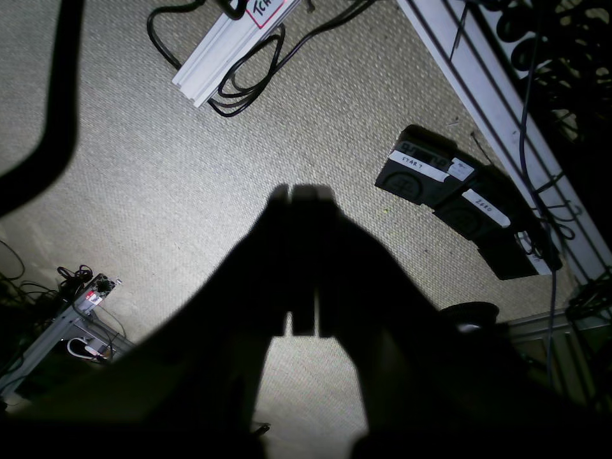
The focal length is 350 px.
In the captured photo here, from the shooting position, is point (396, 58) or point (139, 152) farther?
point (139, 152)

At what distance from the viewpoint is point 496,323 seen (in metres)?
0.792

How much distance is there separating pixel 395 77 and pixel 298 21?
0.169 meters

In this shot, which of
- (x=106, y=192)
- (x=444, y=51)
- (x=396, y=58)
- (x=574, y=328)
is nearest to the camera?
(x=444, y=51)

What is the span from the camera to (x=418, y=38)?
49.2cm

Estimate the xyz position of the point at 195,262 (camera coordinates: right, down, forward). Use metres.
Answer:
(-0.311, 0.095, 0.991)

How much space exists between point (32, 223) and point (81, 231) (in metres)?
0.204

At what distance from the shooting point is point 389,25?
0.494 metres

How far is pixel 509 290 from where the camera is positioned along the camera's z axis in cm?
72.3

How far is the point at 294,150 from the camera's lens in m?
0.674

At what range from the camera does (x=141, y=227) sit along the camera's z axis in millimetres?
962

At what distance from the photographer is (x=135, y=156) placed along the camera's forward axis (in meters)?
0.808

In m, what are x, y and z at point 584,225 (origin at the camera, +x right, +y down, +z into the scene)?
(0.423, -0.005, 0.521)

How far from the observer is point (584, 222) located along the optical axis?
51.8 cm

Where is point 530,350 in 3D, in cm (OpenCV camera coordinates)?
(46.0, 24.9, 70.5)

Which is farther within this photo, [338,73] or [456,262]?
[456,262]

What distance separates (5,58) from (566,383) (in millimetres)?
1315

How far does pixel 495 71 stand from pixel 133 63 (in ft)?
2.027

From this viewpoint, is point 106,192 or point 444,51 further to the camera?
point 106,192

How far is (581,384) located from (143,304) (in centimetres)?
122.1

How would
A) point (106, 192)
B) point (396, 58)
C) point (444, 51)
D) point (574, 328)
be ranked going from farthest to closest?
point (106, 192)
point (574, 328)
point (396, 58)
point (444, 51)

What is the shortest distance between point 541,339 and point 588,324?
0.312ft

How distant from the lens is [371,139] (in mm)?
613
